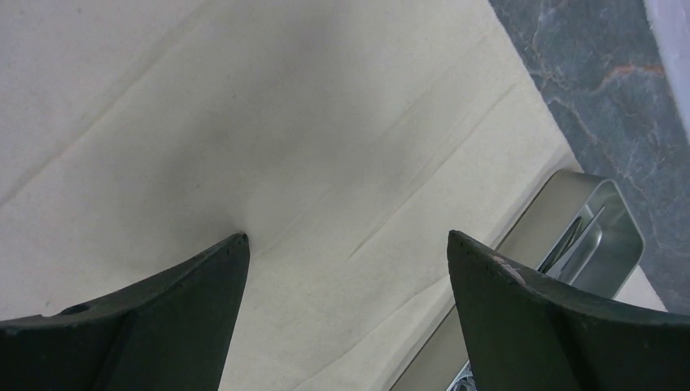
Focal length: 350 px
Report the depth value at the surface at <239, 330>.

6.2 inches.

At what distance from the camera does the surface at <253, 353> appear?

The depth is 6.5 inches.

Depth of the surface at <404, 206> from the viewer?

Around 7.2 inches.

